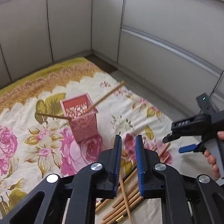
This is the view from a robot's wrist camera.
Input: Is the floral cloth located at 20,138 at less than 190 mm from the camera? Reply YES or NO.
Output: NO
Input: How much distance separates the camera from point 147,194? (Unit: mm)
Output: Around 64 mm
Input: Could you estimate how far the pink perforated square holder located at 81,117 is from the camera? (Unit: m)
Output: Around 0.315 m
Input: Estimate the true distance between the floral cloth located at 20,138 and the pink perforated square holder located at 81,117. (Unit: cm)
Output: Around 23.2 cm
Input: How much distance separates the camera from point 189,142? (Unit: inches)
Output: Around 14.8 in
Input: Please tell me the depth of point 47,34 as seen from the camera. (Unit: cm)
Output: Around 90.3 cm
